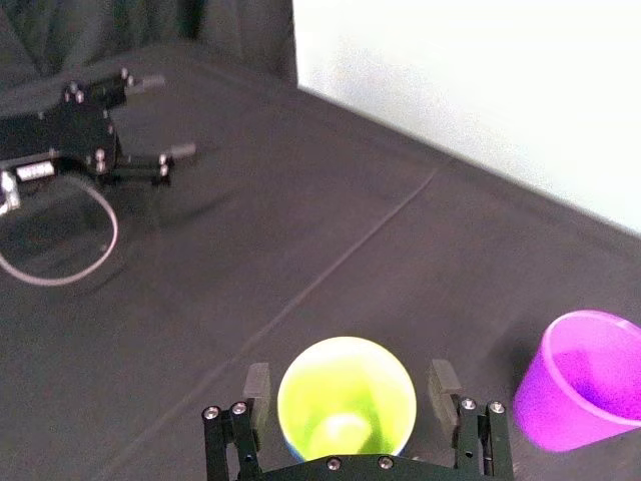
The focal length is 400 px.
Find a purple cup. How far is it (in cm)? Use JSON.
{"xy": [583, 381], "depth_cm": 25.6}
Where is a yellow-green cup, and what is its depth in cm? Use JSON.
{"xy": [346, 402], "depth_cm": 22.8}
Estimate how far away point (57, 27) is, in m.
0.637
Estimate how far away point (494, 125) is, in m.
0.686
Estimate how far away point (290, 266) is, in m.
0.359
